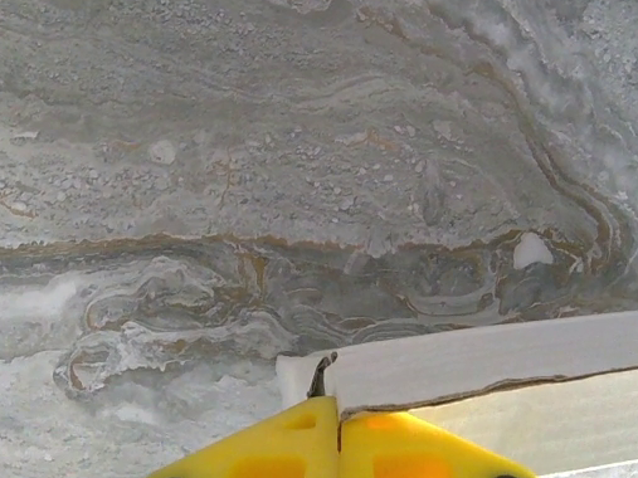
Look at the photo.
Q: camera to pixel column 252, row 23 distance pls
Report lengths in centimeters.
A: 21.1 cm
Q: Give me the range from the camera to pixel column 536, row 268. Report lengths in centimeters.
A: 24.4 cm
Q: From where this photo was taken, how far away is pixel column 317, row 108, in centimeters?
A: 21.9 cm
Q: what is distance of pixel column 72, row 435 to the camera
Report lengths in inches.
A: 8.5 in
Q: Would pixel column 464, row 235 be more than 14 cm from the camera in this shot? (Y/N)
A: Y
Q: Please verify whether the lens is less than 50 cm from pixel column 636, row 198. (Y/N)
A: Y
